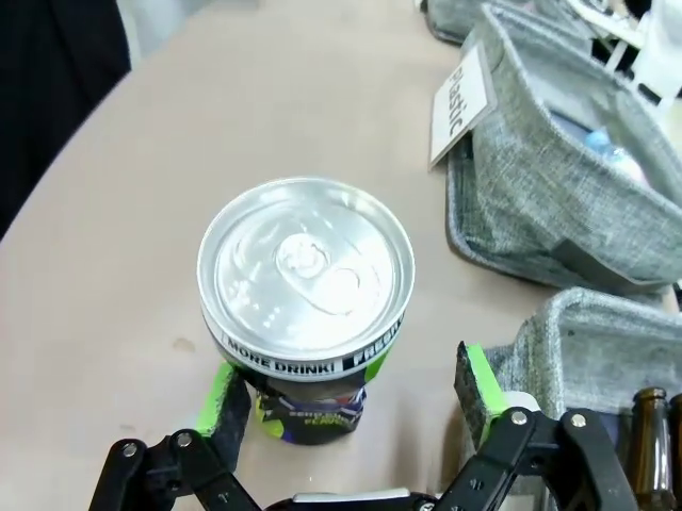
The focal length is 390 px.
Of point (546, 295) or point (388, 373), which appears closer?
point (388, 373)

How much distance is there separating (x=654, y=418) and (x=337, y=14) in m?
0.571

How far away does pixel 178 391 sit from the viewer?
187mm

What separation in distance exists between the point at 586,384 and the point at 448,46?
0.445m

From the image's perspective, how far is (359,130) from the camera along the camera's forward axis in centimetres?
32.2

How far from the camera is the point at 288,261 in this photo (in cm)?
9.2

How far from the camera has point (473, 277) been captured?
0.255 metres

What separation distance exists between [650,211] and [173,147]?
34.7 cm

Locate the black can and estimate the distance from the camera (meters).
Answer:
[307, 267], 0.092 meters

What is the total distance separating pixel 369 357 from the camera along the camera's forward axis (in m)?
0.088

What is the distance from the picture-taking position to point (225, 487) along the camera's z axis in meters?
0.075

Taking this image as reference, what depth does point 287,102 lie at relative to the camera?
1.087 ft

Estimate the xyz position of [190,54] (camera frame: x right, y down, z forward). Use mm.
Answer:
(-169, -230, 365)

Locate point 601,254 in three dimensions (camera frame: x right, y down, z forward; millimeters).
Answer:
(166, -4, 209)

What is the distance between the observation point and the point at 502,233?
0.785 feet

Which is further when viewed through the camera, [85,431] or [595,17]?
[595,17]

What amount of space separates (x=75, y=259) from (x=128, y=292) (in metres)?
0.053

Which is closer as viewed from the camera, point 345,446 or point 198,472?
point 198,472

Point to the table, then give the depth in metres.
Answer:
(129,213), 0.243 metres
